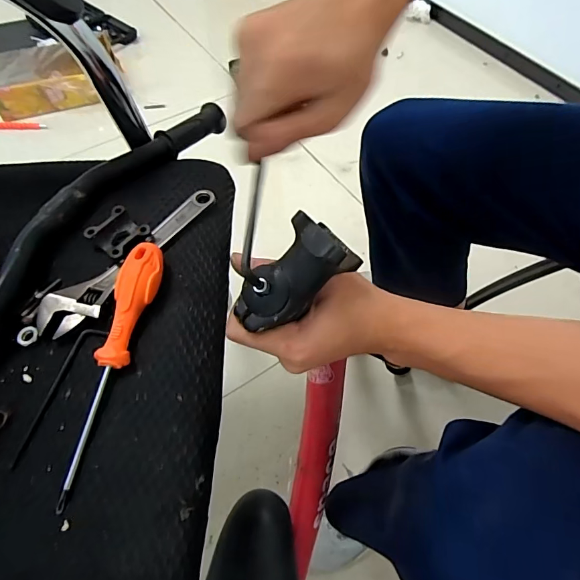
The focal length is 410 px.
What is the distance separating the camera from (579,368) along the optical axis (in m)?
0.24

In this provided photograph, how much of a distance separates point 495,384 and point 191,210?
0.29 m

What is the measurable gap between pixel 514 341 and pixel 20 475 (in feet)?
1.11

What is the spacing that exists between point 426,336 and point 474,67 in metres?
1.40

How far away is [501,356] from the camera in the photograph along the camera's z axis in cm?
25.7

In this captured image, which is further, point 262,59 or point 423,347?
point 423,347

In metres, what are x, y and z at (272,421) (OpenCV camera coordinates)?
(-0.034, 0.245, 0.756)

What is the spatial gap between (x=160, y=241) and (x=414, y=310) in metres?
0.23

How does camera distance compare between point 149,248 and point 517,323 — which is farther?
point 149,248

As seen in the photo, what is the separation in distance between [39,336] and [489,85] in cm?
150.7

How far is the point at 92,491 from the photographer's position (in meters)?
0.27

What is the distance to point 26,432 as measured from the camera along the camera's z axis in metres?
0.29

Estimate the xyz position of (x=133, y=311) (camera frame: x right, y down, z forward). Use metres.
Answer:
(-0.123, 0.017, 0.318)

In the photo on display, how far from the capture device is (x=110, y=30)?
4.376 feet

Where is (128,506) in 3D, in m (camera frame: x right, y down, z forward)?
(-0.107, 0.143, 0.266)

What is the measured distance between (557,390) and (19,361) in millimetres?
379

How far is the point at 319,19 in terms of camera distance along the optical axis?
0.23 m

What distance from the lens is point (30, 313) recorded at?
332 millimetres

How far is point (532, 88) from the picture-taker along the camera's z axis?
1.32m

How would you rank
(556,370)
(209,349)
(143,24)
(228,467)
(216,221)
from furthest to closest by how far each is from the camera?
(143,24)
(228,467)
(216,221)
(209,349)
(556,370)

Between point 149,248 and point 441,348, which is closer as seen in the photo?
point 441,348

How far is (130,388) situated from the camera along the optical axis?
11.83 inches

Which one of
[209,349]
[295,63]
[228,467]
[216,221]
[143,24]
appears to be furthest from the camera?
[143,24]
